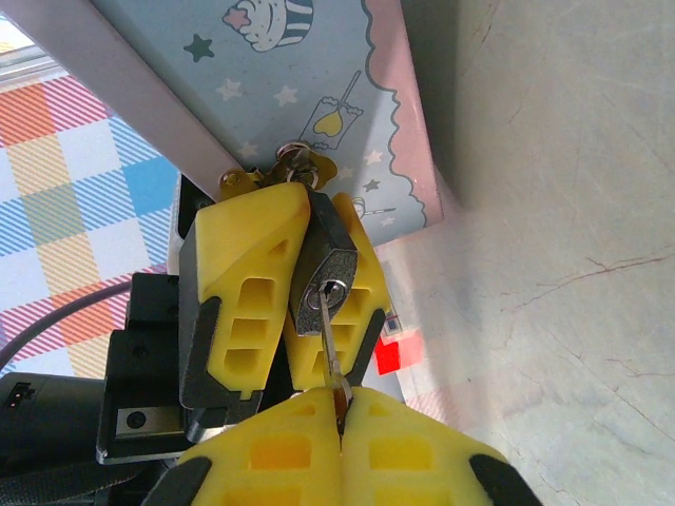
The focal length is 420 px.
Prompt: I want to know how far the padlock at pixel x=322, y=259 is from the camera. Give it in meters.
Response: approximately 0.109 m

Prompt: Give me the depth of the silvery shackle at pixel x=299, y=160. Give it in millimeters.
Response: approximately 138 mm

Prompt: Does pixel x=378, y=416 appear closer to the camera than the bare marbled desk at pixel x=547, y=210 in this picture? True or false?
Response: true

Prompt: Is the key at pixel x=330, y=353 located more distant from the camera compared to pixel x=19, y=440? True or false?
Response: false

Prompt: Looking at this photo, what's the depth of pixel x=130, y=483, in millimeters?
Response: approximately 205 mm

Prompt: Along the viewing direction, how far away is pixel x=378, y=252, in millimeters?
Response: approximately 469 mm

